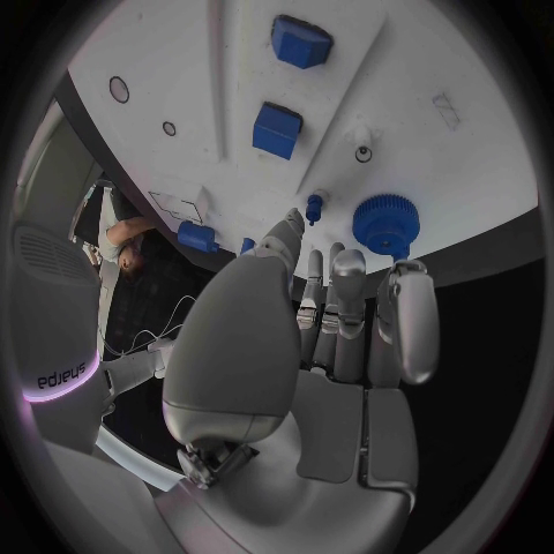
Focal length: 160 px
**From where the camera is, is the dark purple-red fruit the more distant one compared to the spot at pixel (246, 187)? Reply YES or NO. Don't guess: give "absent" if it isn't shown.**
absent

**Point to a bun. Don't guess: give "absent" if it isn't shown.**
absent

**How far does the camera sit from the spot at pixel (359, 139)? Measure in millimeters.**
70

**Give the pixel coordinates of a blue gear. Don't guess: give "absent" if it isn't shown.**
(382, 223)

**Depth to the spot at pixel (307, 244), please. Measure in millimeters.**
203

